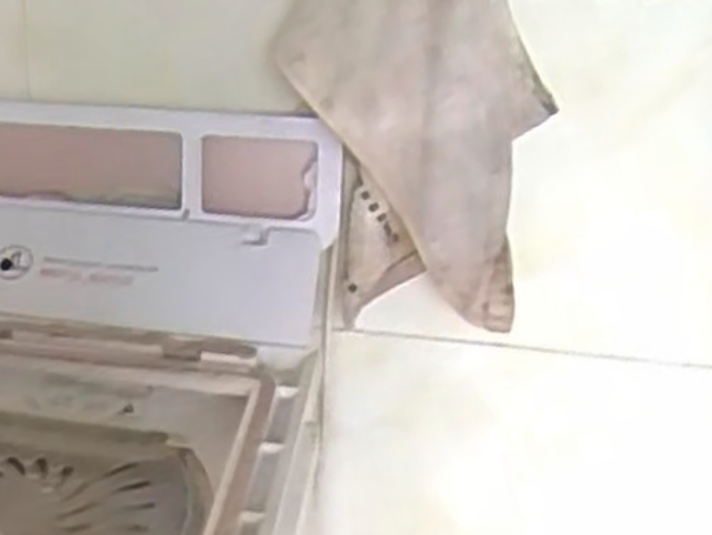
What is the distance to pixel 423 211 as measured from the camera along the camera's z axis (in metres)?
0.848

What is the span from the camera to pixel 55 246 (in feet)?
2.902

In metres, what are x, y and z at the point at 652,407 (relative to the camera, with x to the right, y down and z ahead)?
(0.233, 0.110, 0.978)

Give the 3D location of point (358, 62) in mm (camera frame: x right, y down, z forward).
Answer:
(1, -151, 809)

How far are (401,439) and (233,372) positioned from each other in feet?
0.847

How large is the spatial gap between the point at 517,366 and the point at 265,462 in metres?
0.329

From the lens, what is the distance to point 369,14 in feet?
2.623

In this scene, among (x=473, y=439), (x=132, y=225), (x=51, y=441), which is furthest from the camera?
(x=473, y=439)

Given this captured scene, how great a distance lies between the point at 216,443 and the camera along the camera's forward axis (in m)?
0.806

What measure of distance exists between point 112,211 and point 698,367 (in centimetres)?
49.0

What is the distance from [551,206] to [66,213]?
1.319 feet

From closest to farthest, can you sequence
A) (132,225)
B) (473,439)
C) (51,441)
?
(51,441), (132,225), (473,439)

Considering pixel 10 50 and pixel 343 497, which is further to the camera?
pixel 343 497

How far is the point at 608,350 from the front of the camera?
38.06 inches

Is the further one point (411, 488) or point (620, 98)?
point (411, 488)

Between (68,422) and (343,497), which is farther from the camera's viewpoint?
(343,497)

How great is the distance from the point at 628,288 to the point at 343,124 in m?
0.286

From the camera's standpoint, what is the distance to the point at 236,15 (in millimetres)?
887

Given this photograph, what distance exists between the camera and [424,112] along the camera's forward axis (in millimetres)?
826

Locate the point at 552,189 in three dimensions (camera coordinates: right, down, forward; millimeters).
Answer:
(152, -65, 923)

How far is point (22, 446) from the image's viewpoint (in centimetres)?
81.4

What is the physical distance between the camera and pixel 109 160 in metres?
0.908

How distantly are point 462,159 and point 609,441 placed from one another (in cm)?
30.3
